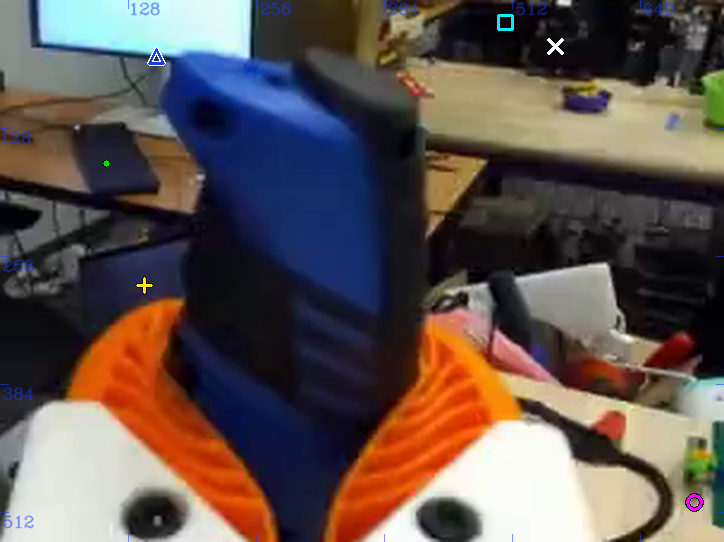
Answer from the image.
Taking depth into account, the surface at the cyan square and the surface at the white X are 1.81 meters apart.
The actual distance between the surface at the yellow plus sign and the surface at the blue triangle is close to 1.01 meters.
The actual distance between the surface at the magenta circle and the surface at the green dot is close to 1.32 meters.
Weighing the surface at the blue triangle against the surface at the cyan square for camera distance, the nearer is the surface at the blue triangle.
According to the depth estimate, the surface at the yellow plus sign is 1.13 meters from the camera.
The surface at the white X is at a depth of 2.78 meters.
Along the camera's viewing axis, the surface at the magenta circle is 0.75 meters out.
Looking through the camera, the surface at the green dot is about 1.73 meters away.
